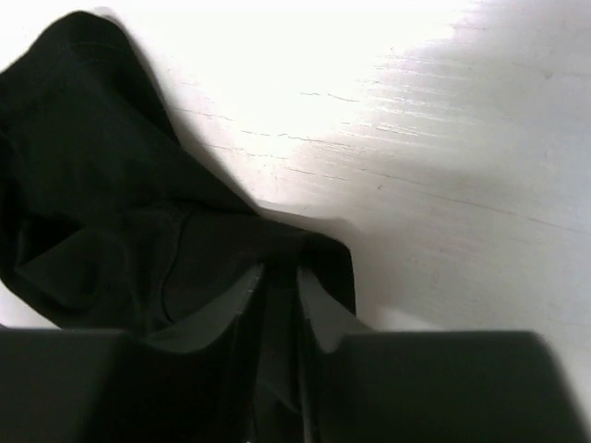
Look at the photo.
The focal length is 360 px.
what depth is the surface at (353, 59) at
Report lengths in mm. A rough figure will do. Digits only.
115
Estimate the camera's range to the clothing at (92, 203). Report lengths in mm. A rough figure will do. Digits only.
211
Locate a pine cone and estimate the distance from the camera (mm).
Not visible
